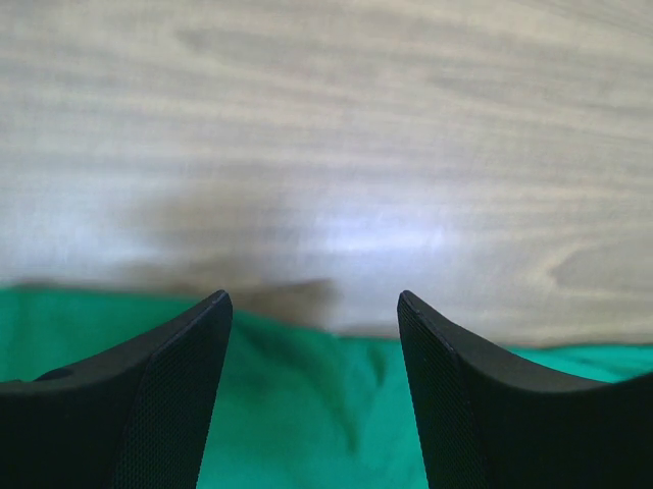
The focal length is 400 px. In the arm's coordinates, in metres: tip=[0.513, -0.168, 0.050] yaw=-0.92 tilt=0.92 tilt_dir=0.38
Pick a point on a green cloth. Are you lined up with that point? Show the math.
Green cloth: at (313, 413)
Where the gripper would land, going straight down: (294, 292)
Gap right in the picture ≈ 0.010 m
Gap up in the picture ≈ -0.055 m
Picture right, in the arm's axes = (cos(yaw), sin(yaw)) = (cos(-0.92), sin(-0.92)) = (0.606, -0.796)
Picture up, in the arm's axes = (-sin(yaw), cos(yaw)) = (0.796, 0.606)
Move = gap right * picture right + gap up * picture up = 0.010 * (0.606, -0.796) + (-0.055) * (0.796, 0.606) = (-0.038, -0.041) m
Target = tip + move = (0.513, -0.168) + (-0.038, -0.041) = (0.475, -0.209) m
Length of the move = sqrt((-0.038)^2 + (-0.041)^2) = 0.056 m
Lined up (within 0.02 m)? 0.056 >= 0.02, so no
